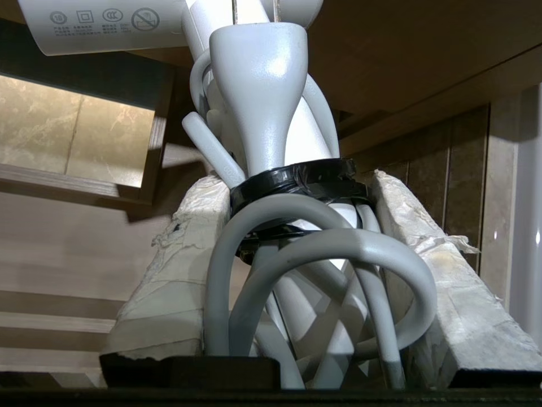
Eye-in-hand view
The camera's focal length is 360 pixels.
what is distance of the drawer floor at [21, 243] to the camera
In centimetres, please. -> Roughly 55.6 cm from the viewpoint.
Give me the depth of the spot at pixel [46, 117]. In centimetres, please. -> Roughly 60.2 cm.
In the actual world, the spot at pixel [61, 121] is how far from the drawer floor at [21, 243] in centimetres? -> The distance is about 20.8 cm.
